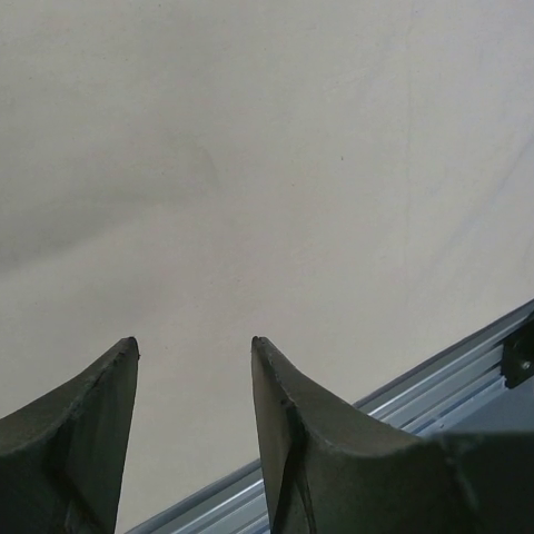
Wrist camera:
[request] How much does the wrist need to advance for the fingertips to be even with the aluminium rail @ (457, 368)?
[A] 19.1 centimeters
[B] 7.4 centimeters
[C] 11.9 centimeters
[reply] C
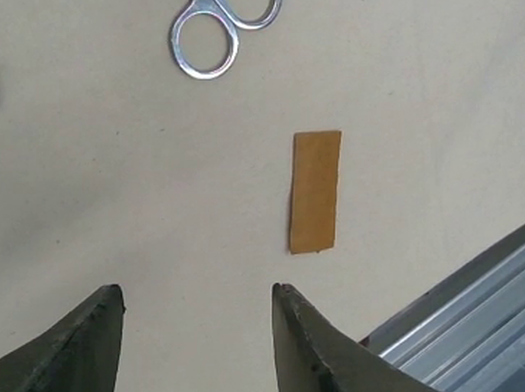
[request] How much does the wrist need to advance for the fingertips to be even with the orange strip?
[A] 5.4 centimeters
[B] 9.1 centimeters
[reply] B
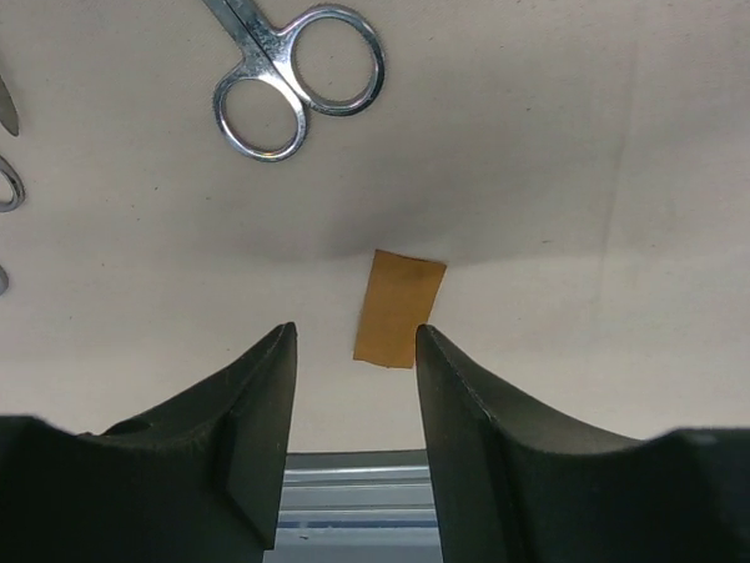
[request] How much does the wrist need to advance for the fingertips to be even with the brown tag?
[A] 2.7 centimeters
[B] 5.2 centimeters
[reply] A
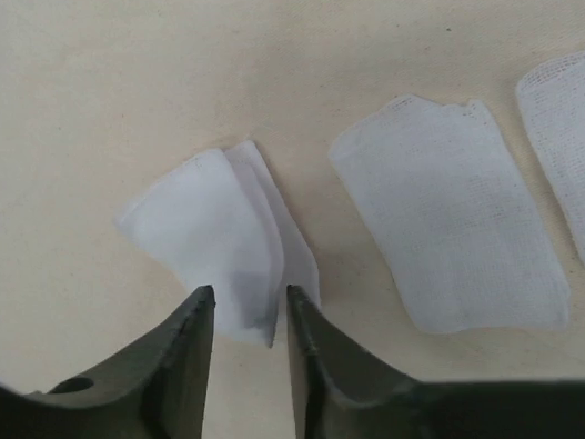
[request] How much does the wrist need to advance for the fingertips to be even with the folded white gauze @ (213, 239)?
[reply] 1.5 centimeters
